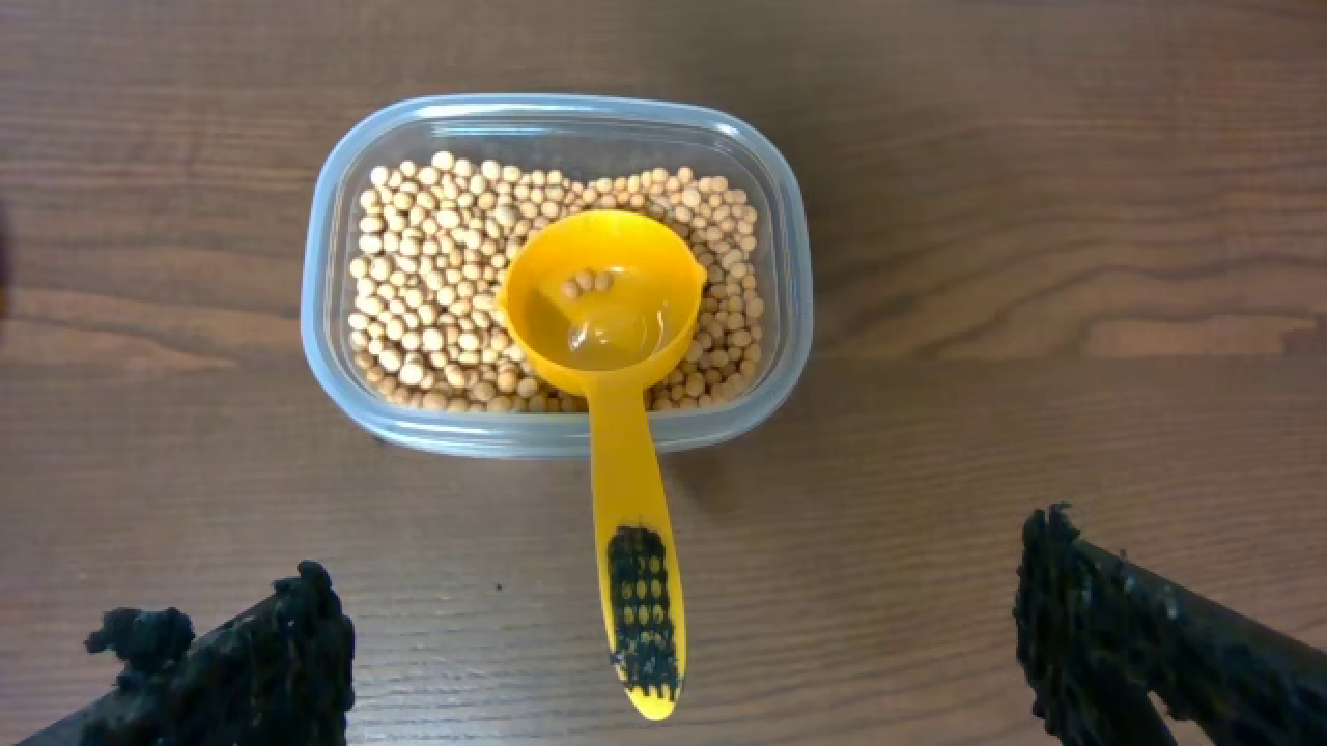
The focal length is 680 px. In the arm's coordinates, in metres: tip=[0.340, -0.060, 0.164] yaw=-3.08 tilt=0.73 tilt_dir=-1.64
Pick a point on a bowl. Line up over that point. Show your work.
Bowl: pixel (591, 135)
Going straight down, the gripper lands at: (618, 596)
Offset right in the image ≈ -0.011 m
Offset up in the image ≈ 0.155 m
Image right, in the arm's axes = (cos(yaw), sin(yaw)) = (cos(-3.08), sin(-3.08)) = (-0.998, -0.062)
Image up, in the arm's axes = (-sin(yaw), cos(yaw)) = (0.062, -0.998)
Move = offset right * image right + offset up * image up = -0.011 * (-0.998, -0.062) + 0.155 * (0.062, -0.998) = (0.021, -0.154) m
Target = tip + move = (0.340, -0.060) + (0.021, -0.154) = (0.361, -0.214) m
Distance to move = sqrt(0.021^2 + (-0.154)^2) = 0.155 m
Already lined up (within 0.02 m)? 0.155 >= 0.02, so no
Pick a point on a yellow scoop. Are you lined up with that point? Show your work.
Yellow scoop: pixel (606, 338)
Going straight down, the gripper lands at: (618, 596)
Offset right in the image ≈ -0.004 m
Offset up in the image ≈ 0.086 m
Image right, in the arm's axes = (cos(yaw), sin(yaw)) = (cos(-3.08), sin(-3.08)) = (-0.998, -0.062)
Image up, in the arm's axes = (-sin(yaw), cos(yaw)) = (0.062, -0.998)
Move = offset right * image right + offset up * image up = -0.004 * (-0.998, -0.062) + 0.086 * (0.062, -0.998) = (0.009, -0.086) m
Target = tip + move = (0.340, -0.060) + (0.009, -0.086) = (0.349, -0.146) m
Distance to move = sqrt(0.009^2 + (-0.086)^2) = 0.086 m
Lined up (within 0.02 m)? 0.086 >= 0.02, so no
